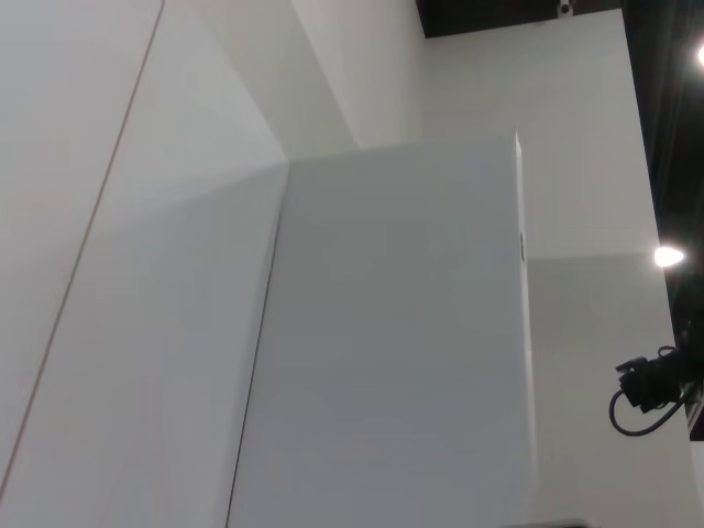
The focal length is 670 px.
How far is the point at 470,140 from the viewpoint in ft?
3.416

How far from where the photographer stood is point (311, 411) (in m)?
0.876

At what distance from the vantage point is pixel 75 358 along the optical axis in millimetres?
625

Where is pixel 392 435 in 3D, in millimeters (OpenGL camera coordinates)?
(58, -207, -826)

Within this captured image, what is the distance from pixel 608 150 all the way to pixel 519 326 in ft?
4.832

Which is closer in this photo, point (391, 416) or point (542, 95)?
point (391, 416)

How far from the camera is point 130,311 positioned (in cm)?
70.5

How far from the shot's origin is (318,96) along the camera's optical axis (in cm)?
136.5

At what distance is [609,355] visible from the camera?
1.792 metres

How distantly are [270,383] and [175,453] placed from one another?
0.195m

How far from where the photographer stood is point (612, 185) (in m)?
2.051

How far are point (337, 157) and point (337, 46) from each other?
1.708 ft

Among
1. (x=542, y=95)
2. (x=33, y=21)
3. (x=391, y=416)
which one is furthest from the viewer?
(x=542, y=95)

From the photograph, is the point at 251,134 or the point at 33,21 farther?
the point at 251,134

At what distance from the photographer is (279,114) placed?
45.63 inches

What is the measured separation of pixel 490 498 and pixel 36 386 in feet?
1.600

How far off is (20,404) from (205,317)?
300 millimetres

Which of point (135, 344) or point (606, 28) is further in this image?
point (606, 28)

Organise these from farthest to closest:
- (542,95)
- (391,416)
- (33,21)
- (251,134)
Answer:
1. (542,95)
2. (251,134)
3. (391,416)
4. (33,21)

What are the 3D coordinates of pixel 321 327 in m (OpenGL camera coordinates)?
(-0.032, -0.085, -0.942)

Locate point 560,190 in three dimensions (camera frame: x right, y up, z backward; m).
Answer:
(0.670, 0.238, -2.093)

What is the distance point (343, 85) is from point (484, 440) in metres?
0.986

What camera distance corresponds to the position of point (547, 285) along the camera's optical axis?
194.4cm
